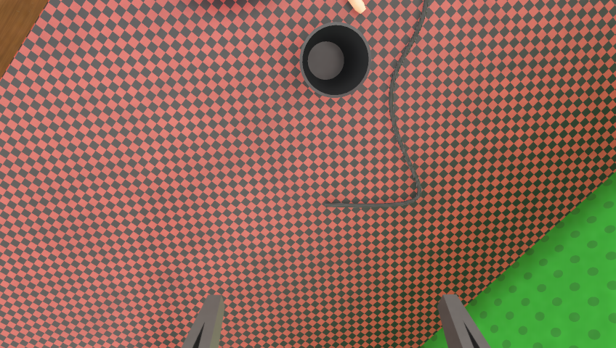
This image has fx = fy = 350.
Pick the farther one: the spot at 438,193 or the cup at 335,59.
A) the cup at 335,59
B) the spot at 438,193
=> B
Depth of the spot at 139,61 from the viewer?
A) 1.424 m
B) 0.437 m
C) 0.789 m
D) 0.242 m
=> B
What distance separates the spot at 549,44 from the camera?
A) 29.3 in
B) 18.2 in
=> B
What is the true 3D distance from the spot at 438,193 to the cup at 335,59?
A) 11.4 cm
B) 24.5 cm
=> B
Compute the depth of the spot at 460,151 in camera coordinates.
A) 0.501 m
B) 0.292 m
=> A
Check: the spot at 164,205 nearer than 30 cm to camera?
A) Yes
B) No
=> B
